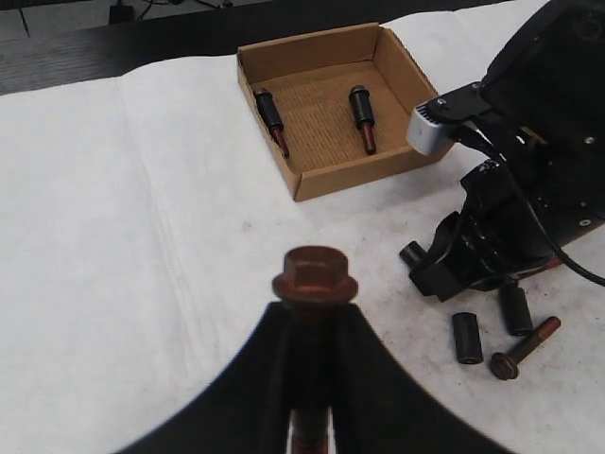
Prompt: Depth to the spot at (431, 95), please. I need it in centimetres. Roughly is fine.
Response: Maybe 43 cm.

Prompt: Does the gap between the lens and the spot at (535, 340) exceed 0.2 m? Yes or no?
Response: Yes

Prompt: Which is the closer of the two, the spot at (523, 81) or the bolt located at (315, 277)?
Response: The bolt located at (315, 277), by the look of it.

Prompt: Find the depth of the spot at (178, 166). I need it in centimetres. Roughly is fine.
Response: 40 cm.

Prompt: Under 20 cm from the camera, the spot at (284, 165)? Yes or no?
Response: No

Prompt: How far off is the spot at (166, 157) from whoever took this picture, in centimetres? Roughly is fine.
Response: Looks like 40 cm.

